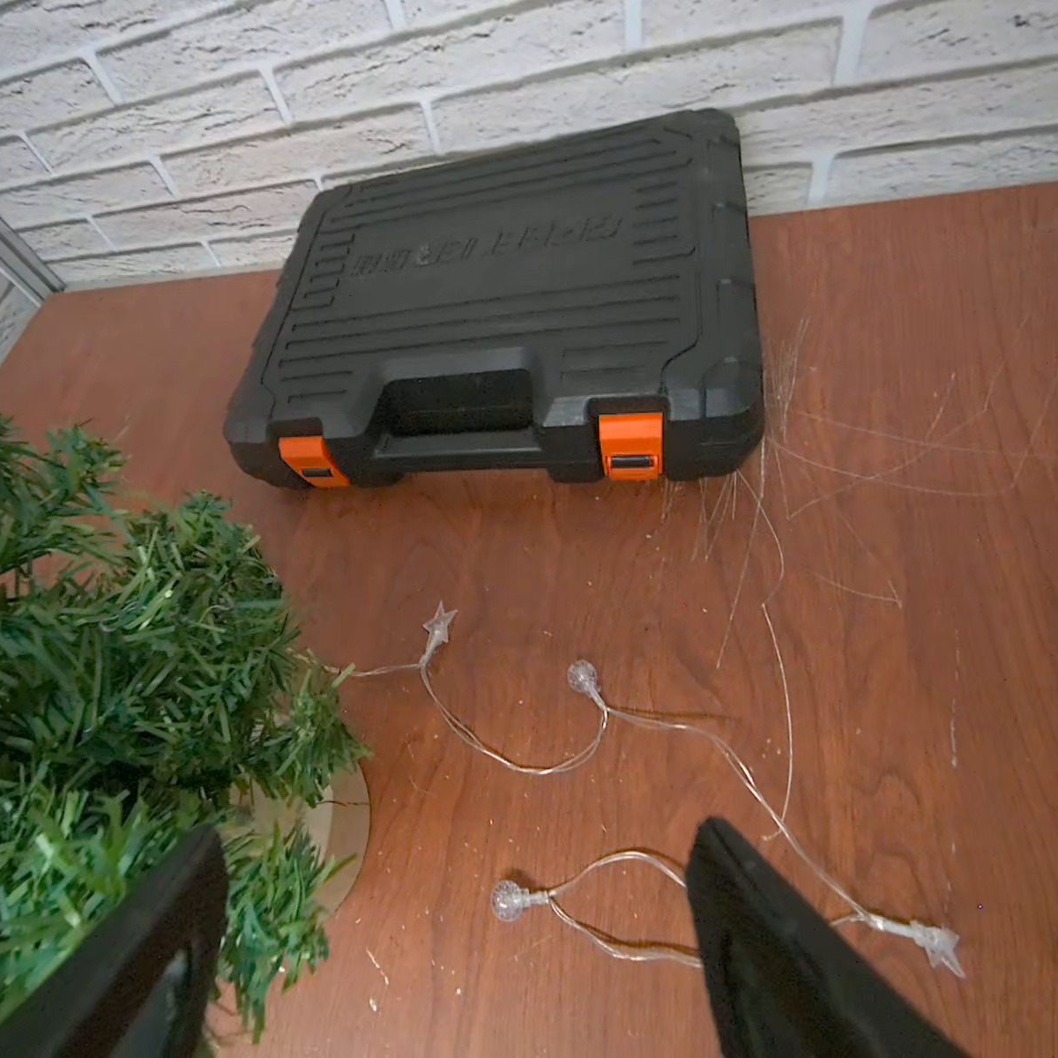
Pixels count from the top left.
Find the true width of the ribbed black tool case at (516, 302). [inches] roughly 13.4 in
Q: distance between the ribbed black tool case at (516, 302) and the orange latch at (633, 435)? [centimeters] roughly 11.6 cm
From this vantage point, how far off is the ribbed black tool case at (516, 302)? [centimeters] roughly 38.6 cm
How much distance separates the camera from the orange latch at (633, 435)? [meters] roughly 0.338 m
